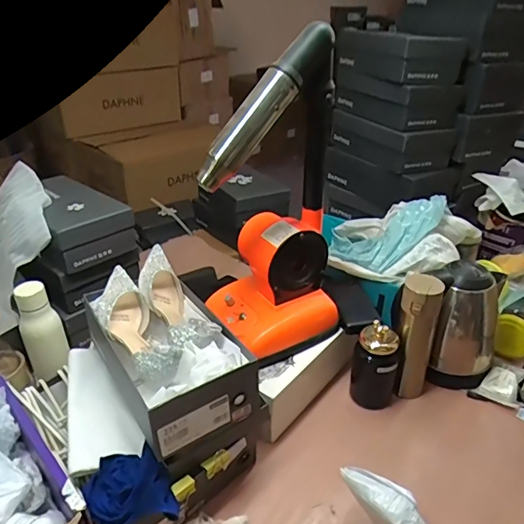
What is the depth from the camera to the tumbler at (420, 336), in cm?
83.4
